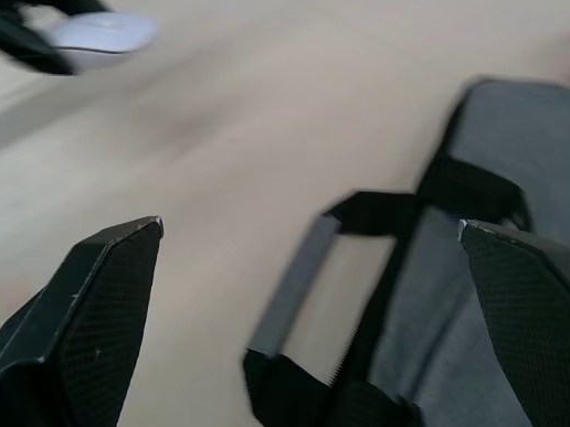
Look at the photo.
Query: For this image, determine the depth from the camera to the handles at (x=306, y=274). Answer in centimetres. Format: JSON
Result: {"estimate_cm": 25.5}
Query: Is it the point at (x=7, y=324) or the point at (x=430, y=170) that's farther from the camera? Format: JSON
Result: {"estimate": "point at (x=430, y=170)"}
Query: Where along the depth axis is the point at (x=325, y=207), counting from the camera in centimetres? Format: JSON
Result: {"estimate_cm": 28.4}
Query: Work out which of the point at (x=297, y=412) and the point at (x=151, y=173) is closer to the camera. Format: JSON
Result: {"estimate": "point at (x=297, y=412)"}
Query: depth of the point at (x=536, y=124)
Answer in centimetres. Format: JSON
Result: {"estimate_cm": 27.7}
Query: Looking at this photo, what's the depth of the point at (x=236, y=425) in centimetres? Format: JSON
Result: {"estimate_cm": 20.7}
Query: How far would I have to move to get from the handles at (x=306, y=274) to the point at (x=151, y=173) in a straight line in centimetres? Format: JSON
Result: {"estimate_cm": 15.2}
